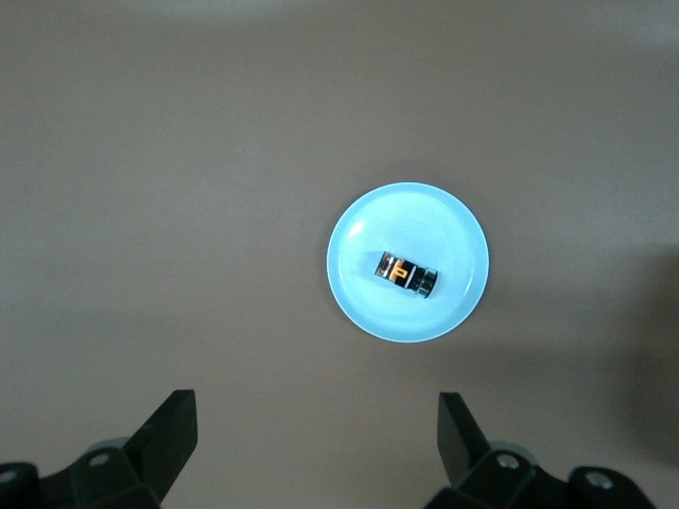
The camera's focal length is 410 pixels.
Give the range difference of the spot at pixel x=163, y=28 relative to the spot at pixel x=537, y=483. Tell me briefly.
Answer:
Depth difference is 41.4 centimetres.
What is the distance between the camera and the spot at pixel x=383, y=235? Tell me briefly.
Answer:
It's 49.2 centimetres away.
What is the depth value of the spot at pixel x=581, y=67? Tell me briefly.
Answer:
46.6 centimetres.
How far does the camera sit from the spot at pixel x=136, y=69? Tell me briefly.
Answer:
Roughly 52.0 centimetres.
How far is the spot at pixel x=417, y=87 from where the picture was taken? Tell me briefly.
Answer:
Looks like 48.6 centimetres.
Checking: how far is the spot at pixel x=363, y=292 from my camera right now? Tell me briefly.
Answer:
I'd estimate 49.6 centimetres.
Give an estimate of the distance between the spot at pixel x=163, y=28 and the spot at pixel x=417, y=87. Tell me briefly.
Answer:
Around 32.8 centimetres.
